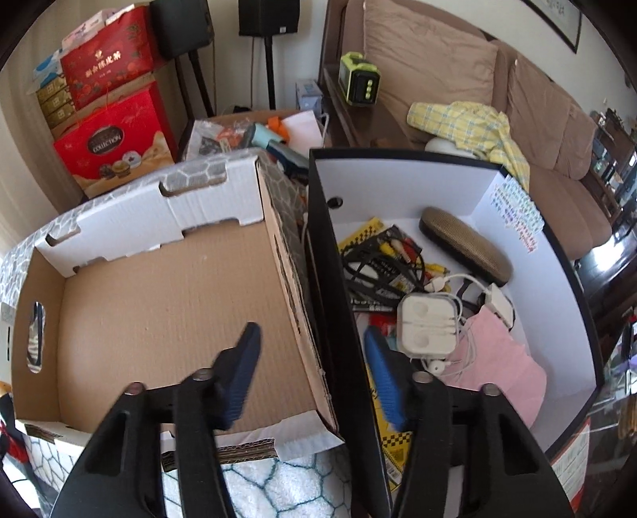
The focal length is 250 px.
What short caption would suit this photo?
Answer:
Robot grippers over two open boxes
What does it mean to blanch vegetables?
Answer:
Boil briefly, then chill in ice water
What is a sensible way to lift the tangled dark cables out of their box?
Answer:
Gently, untangling them without yanking
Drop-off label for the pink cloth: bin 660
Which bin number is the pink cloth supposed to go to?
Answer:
The pink cloth should go to bin 660.
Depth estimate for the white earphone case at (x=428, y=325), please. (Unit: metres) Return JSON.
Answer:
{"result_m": 0.21}
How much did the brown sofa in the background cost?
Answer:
Can't tell from the photo
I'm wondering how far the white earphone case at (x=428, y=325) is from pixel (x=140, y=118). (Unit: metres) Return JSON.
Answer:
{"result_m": 0.69}
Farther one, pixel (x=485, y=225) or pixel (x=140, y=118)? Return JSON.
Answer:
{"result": "pixel (x=140, y=118)"}
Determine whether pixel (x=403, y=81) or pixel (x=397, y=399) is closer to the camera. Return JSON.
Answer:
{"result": "pixel (x=397, y=399)"}
